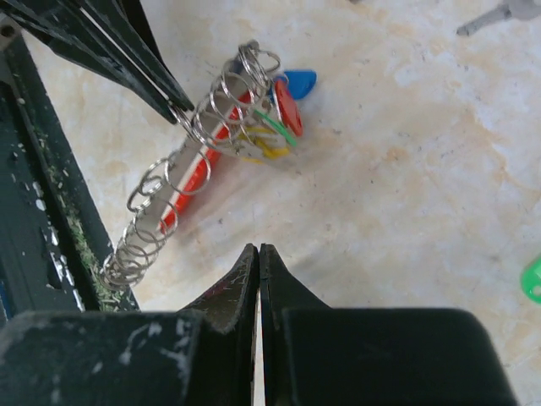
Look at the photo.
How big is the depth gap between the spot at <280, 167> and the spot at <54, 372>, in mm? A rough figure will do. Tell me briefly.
201 mm farther.
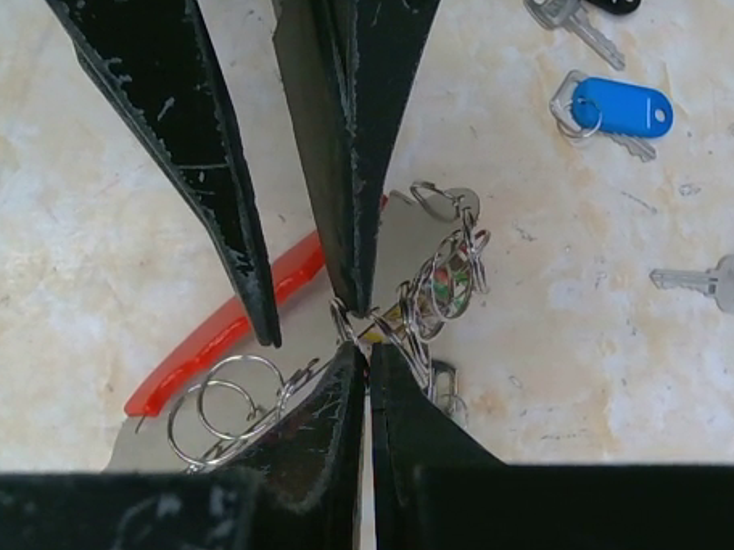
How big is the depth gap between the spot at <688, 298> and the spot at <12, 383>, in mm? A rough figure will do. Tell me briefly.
46 mm farther.
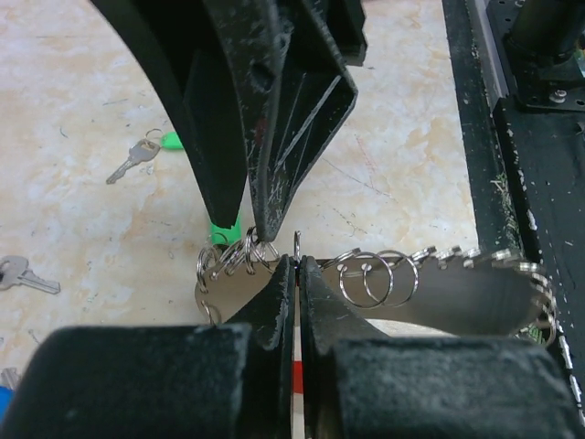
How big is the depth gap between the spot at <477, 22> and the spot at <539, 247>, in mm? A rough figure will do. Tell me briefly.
173 mm farther.
